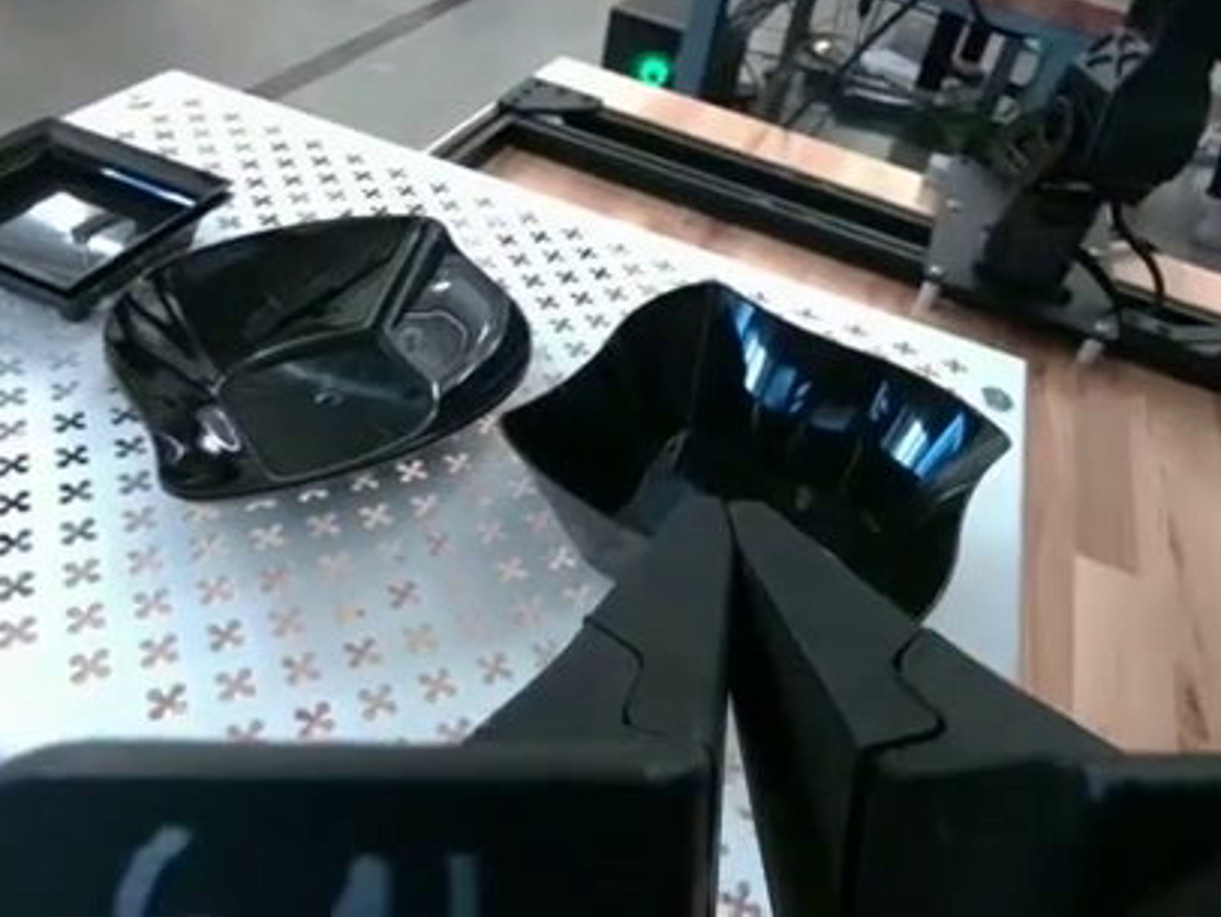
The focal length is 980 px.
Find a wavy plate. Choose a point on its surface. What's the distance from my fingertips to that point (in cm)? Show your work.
Where the fingertips would meet: pixel (740, 553), depth ≈ 11.0 cm
Wavy plate: pixel (780, 422), depth ≈ 24.1 cm
Ahead = object depth - fingertip depth = 24.1 - 11.0 = 13.1 cm
Right of the fingertips ≈ 2.2 cm
Down from the fingertips ≈ -0.9 cm
Distance = sqrt(ahead^2 + right^2 + down^2) = sqrt(13.1^2 + 2.2^2 + (-0.9)^2) = 13.3 cm
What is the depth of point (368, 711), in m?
0.184
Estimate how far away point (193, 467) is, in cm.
19.2
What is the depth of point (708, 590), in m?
0.081
